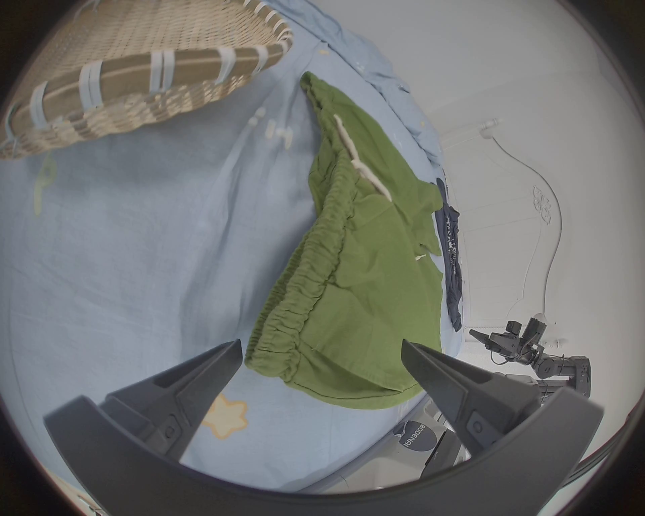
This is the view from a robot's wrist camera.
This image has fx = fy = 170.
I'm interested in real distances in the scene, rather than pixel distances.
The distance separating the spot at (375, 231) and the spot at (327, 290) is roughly 79 millimetres.
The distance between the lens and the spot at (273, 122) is 144 millimetres.
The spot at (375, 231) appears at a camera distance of 161 millimetres.
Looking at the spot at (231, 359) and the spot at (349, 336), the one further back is the spot at (349, 336).
